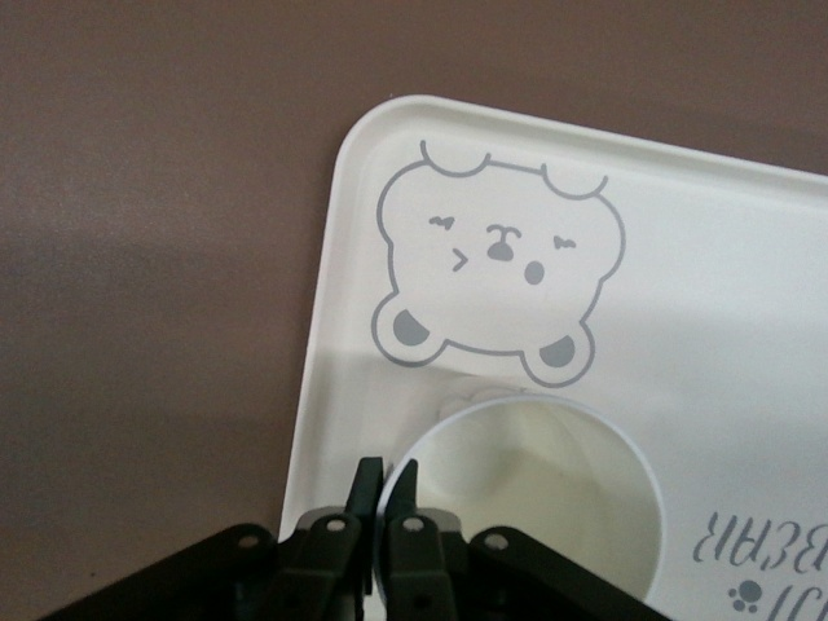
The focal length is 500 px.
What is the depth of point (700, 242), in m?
0.212
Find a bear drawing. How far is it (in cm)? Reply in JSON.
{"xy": [498, 272], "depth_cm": 20.5}
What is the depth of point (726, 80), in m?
0.211
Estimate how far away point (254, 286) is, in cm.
20.1
